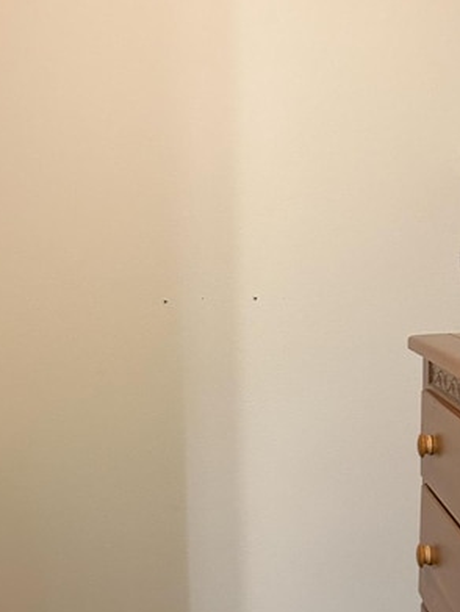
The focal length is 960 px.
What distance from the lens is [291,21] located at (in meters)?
1.81

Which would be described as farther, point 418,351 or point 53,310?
point 53,310

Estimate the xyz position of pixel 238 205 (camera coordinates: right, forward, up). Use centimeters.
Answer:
(1, 183, 18)

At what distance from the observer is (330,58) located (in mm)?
1817

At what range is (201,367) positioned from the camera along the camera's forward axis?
6.06 feet

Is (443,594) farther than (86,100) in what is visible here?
No

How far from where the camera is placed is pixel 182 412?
185 cm

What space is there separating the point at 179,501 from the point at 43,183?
66 centimetres

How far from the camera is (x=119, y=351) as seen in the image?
1846mm

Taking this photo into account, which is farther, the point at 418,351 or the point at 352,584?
the point at 352,584

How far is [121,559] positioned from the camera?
186 cm

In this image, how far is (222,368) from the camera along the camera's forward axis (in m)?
1.85

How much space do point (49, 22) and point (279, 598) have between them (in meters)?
1.17

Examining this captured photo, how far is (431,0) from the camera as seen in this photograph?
181cm

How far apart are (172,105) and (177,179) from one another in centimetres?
13

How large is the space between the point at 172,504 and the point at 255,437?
21 centimetres

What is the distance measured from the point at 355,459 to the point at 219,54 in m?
0.79

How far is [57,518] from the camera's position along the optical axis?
1863 millimetres

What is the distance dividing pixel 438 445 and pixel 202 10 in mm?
941

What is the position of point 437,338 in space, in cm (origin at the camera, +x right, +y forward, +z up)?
(29, 138, -5)

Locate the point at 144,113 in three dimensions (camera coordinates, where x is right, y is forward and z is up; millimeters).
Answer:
(-158, 1824, 347)
